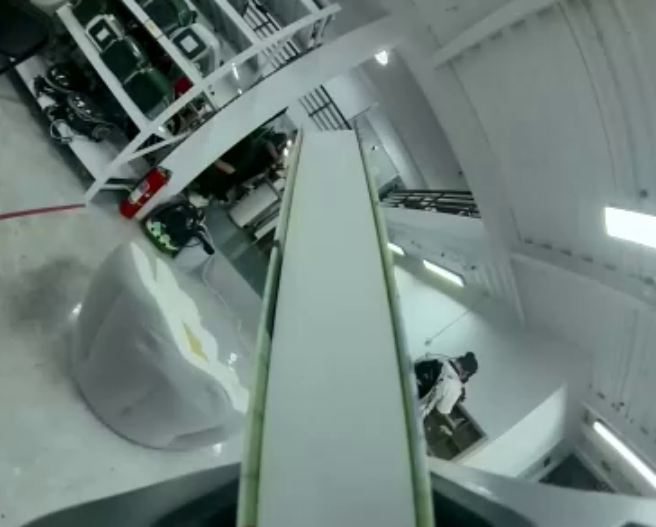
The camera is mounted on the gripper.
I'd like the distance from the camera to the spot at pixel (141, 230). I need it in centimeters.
208.1 cm.
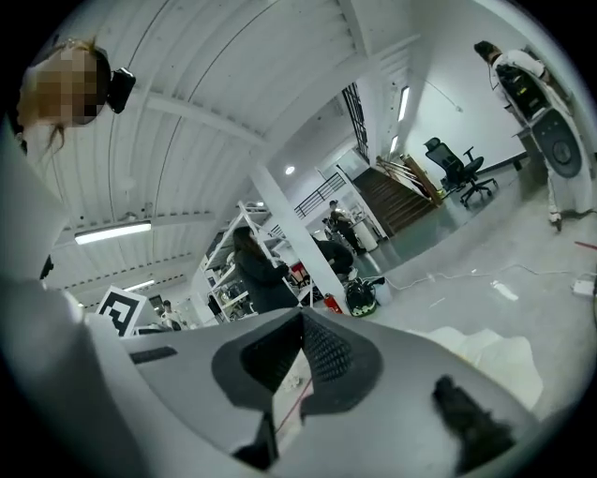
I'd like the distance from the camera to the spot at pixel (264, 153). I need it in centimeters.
220.5 cm.
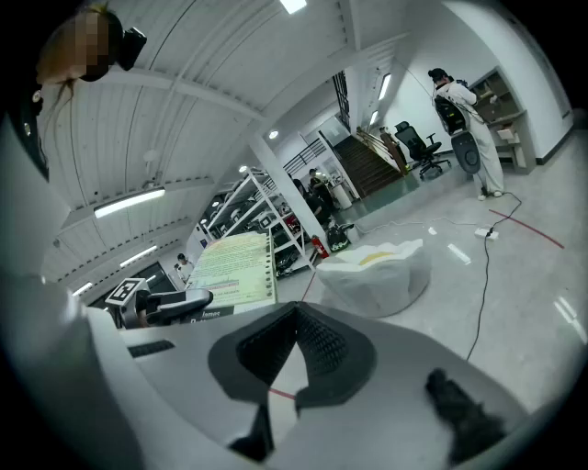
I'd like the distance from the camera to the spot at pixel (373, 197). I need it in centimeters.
342.6 cm.
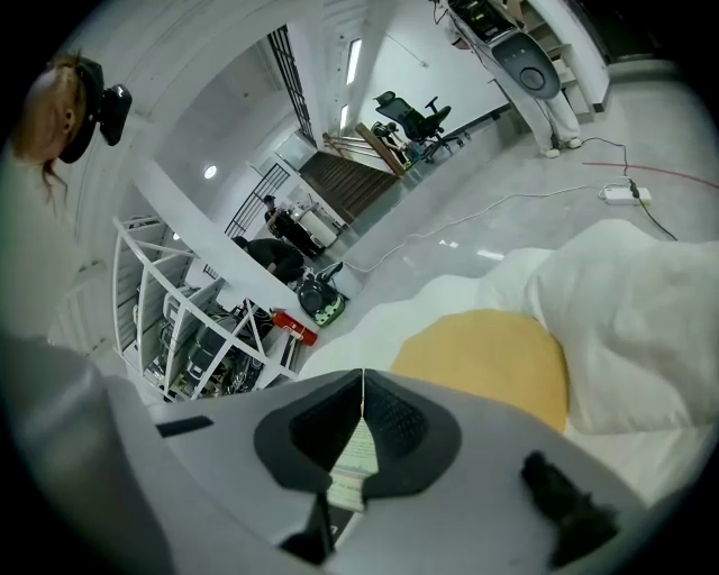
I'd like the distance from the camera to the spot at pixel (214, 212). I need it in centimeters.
585.9 cm.
